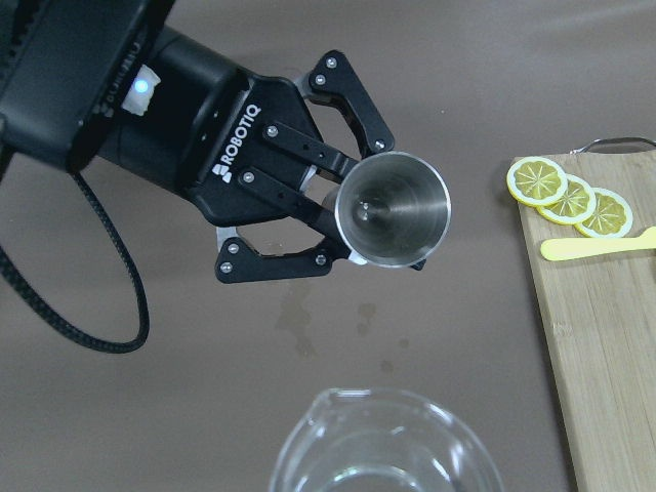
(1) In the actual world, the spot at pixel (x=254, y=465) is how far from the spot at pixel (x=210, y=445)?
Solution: About 0.045 m apart.
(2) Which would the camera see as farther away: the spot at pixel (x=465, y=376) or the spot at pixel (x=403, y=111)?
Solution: I think the spot at pixel (x=403, y=111).
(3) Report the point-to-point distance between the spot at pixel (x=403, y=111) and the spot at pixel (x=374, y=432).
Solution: It comes to 0.352 m.
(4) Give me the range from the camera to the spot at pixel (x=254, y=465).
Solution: Approximately 0.422 m.
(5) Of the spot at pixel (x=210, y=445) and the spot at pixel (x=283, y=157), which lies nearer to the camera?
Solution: Closer: the spot at pixel (x=283, y=157)
